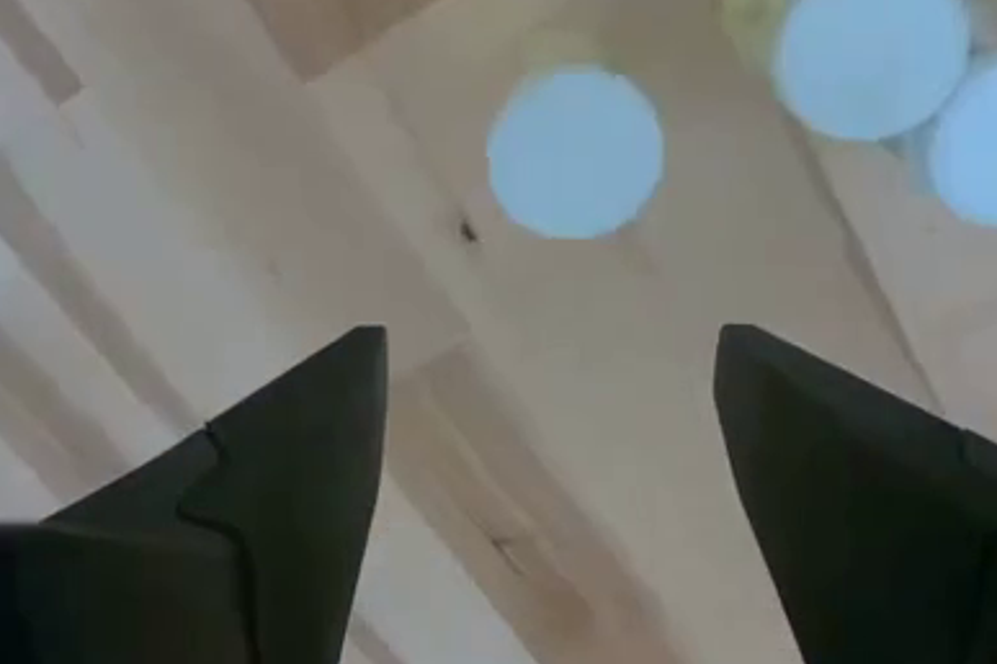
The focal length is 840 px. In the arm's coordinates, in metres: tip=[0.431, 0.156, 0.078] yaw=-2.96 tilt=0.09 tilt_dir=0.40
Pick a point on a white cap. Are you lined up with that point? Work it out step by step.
White cap: at (578, 145)
Where the gripper would land: (562, 153)
Gap right in the image ~ 0.002 m
Gap up in the image ~ 0.021 m
Image right, in the arm's axes = (cos(yaw), sin(yaw)) = (cos(-2.96), sin(-2.96)) = (-0.984, -0.181)
Image up, in the arm's axes = (-sin(yaw), cos(yaw)) = (0.181, -0.984)
Move = gap right * image right + gap up * image up = 0.002 * (-0.984, -0.181) + 0.021 * (0.181, -0.984) = (0.002, -0.021) m
Target = tip + move = (0.431, 0.156) + (0.002, -0.021) = (0.433, 0.135) m
Length of the move = sqrt(0.002**2 + (-0.021)**2) = 0.021 m
Lined up (within 0.02 m)? 0.021 >= 0.02, so no
